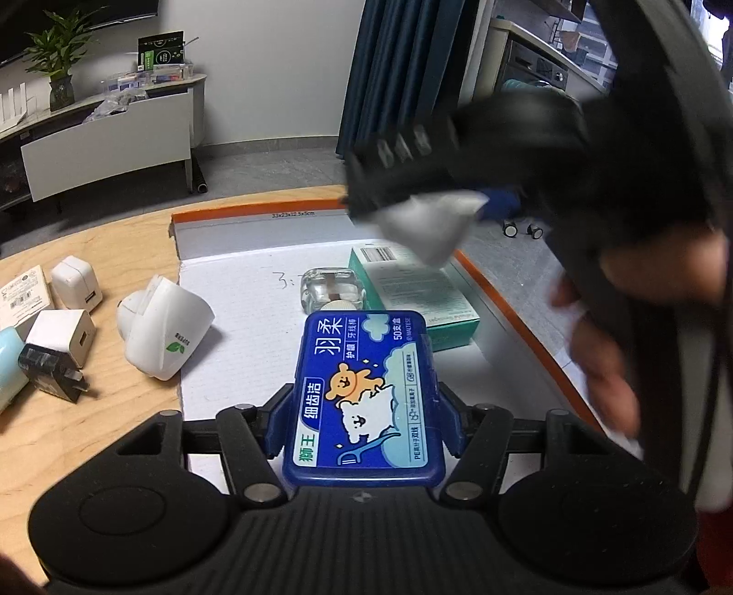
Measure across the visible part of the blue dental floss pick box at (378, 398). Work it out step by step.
Physical span ≈ 5.6 cm
Edge pixels: (292, 398), (438, 398)
Apparent span = 438 - 292 = 146 px
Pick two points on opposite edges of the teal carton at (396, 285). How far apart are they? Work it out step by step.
Physical span ≈ 11.5 cm
Edge pixels: (350, 257), (473, 332)
Apparent span = sqrt((473 - 350)^2 + (332 - 257)^2) = 144 px
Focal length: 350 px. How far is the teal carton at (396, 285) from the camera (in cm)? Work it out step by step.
Depth = focal length * physical span / apparent span = 350 * 11.5 / 144 = 28.0 cm
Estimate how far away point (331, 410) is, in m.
0.125
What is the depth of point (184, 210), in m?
0.348
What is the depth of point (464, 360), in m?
0.253
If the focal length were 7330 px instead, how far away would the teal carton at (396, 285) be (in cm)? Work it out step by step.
Depth = focal length * physical span / apparent span = 7330 * 11.5 / 144 = 585.4 cm
